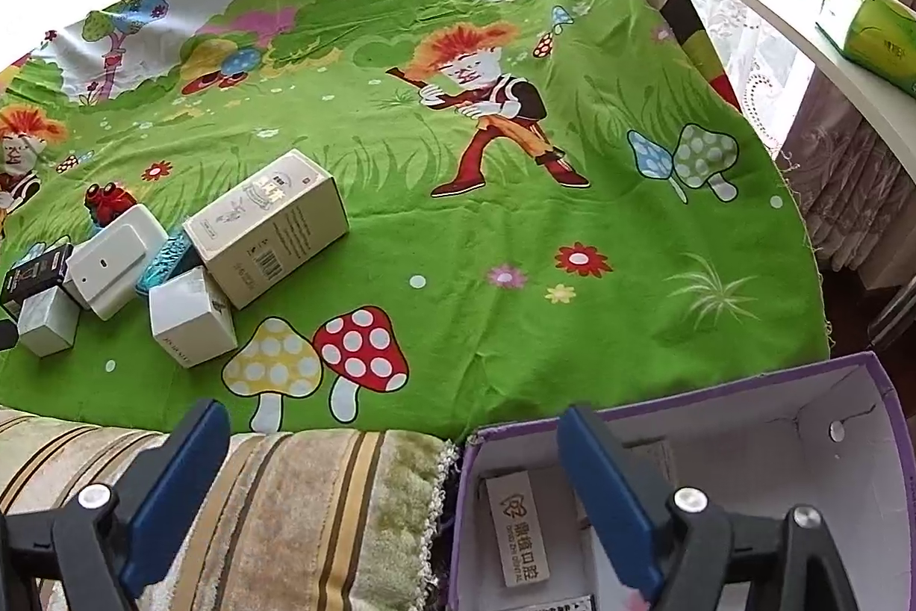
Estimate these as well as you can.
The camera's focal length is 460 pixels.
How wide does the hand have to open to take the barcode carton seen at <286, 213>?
6.8 centimeters

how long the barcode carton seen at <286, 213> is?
9.6 centimeters

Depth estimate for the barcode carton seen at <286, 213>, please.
27.5 centimeters

